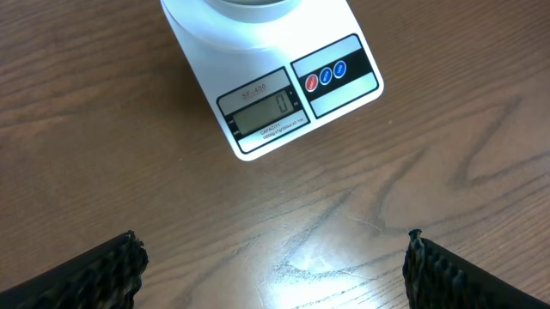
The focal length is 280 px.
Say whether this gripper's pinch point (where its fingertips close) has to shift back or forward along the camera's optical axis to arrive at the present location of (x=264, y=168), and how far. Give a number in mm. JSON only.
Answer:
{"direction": "forward", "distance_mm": 167}

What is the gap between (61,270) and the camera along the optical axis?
67mm

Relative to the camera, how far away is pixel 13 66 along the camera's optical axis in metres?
0.255

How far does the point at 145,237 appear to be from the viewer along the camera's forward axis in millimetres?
253

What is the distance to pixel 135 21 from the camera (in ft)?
0.861

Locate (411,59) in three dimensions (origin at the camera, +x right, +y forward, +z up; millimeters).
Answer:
(133, 275, 95)

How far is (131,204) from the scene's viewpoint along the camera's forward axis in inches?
10.01

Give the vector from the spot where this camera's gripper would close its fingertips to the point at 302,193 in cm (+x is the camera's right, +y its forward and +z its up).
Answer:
(2.5, 16.8, -0.3)

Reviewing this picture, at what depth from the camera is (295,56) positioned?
0.247 meters

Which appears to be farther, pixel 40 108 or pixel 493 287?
pixel 40 108

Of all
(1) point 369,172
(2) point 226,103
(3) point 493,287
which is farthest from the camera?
(1) point 369,172

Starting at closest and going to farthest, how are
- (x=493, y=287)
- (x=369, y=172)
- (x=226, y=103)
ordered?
(x=493, y=287), (x=226, y=103), (x=369, y=172)

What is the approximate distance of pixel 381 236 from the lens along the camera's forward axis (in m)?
0.265

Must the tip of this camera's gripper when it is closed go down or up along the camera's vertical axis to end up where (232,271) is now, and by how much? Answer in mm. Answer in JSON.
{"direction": "down", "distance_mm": 74}

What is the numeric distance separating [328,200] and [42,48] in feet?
0.992

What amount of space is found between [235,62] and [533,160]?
30.7 centimetres

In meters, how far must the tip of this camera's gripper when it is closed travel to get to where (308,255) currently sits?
0.179

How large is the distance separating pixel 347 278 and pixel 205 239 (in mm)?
138

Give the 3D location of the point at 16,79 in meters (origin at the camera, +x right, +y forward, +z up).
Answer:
(-0.240, 0.254, 0.069)

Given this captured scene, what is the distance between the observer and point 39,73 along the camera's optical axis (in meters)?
0.255

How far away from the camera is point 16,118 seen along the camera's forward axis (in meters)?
0.252

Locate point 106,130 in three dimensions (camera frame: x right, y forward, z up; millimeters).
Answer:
(-158, 256, 22)

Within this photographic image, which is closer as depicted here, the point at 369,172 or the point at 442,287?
the point at 442,287

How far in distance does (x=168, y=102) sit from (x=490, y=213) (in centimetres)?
32.9

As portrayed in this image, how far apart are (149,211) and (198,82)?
12.7cm

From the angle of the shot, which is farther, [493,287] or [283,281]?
[283,281]
